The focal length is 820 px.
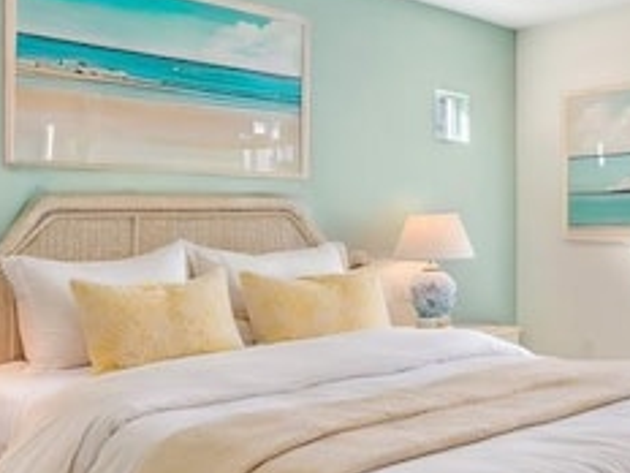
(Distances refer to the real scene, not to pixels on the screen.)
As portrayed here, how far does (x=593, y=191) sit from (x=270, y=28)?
2.32 meters

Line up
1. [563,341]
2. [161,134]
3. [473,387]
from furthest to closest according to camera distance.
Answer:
[563,341]
[161,134]
[473,387]

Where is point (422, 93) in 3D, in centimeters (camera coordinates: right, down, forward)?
(70, -89, 510)

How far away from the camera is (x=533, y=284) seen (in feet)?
18.4

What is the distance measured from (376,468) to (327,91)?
3.08 m

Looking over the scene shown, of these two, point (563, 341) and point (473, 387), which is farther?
point (563, 341)

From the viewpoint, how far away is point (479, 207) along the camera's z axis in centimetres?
546

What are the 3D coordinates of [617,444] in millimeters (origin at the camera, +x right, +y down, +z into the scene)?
(818, 559, 2109)

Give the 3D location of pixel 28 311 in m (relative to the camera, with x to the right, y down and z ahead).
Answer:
(-1.04, 0.28, 3.31)

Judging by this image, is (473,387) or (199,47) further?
(199,47)

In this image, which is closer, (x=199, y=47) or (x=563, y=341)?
(x=199, y=47)

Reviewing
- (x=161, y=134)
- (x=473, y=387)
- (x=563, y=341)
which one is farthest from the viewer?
(x=563, y=341)

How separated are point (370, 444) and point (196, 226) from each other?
2197 millimetres

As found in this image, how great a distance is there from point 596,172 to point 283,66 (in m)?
2.16

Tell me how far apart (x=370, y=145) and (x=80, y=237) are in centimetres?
182

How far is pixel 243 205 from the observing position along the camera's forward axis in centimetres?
417

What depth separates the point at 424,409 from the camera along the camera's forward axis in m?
2.32

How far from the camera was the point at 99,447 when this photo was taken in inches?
94.4

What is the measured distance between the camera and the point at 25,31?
367cm

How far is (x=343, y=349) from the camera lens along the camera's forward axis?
3.06 meters

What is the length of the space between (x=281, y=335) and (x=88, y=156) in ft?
3.97

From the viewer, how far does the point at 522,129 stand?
566 centimetres

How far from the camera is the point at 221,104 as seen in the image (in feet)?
13.8
